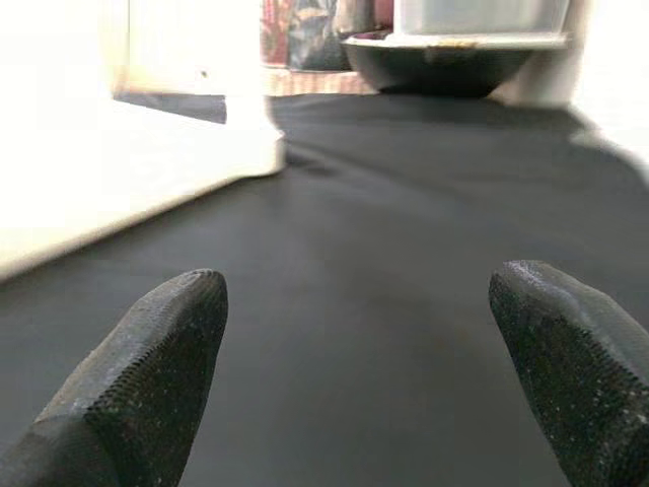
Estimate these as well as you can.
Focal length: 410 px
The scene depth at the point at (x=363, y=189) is 38.8 centimeters.
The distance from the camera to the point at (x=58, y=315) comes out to 25.0 centimeters.
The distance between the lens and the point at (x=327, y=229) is 32.5 centimeters.
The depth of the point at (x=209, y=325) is 8.6 centimeters.
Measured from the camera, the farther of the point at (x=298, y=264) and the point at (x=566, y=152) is the point at (x=566, y=152).
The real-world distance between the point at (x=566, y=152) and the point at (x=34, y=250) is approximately 51.4 centimeters.
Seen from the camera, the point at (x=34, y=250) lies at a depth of 31.1 centimeters.
